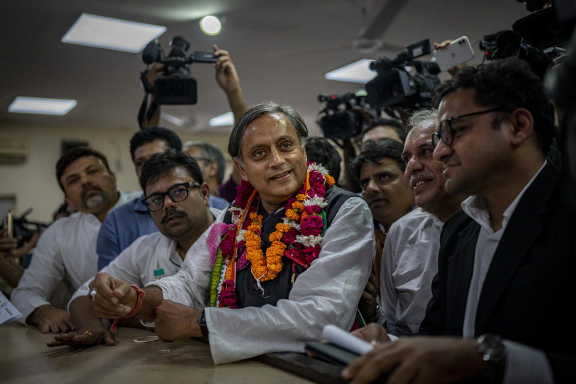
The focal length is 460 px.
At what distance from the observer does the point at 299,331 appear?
144 cm

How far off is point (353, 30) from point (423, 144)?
353 centimetres

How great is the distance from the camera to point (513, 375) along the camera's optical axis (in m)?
1.01

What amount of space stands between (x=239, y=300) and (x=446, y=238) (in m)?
0.80

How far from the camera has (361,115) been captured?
3764mm

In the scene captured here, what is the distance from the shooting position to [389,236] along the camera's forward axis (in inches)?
81.0

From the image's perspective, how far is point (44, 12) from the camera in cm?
428

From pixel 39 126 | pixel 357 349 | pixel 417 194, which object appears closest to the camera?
pixel 357 349

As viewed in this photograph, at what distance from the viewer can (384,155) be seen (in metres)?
2.45

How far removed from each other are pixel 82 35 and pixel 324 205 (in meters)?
4.31

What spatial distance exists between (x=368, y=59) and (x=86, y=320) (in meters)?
5.01

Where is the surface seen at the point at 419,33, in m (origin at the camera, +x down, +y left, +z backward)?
(-1.76, -1.46, -5.14)

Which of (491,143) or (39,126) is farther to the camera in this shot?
(39,126)

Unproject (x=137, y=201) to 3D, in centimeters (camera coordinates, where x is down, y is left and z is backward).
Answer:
(6, 94, -288)

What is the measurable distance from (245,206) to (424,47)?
1602mm

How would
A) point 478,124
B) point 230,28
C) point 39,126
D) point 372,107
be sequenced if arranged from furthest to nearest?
1. point 39,126
2. point 230,28
3. point 372,107
4. point 478,124

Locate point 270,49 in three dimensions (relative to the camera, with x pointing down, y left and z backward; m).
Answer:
(-1.70, 0.20, -5.50)

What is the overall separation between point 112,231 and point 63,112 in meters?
6.35

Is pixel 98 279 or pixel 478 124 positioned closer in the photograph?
pixel 478 124

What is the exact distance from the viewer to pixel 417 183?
74.7 inches

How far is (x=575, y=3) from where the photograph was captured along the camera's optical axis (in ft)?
3.89

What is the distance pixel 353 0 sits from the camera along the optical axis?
170 inches

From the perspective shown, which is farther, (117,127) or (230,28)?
(117,127)
